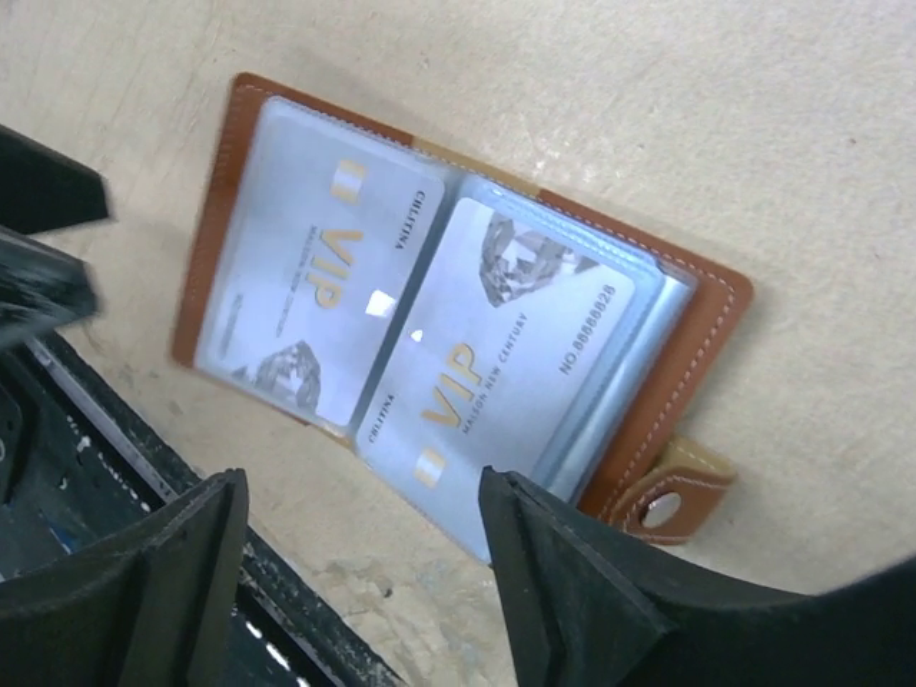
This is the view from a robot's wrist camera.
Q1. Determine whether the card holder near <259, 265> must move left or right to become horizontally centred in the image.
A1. right

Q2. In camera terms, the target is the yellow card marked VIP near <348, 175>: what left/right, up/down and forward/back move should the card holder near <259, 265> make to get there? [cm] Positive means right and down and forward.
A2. (2.9, -2.4, -1.8)

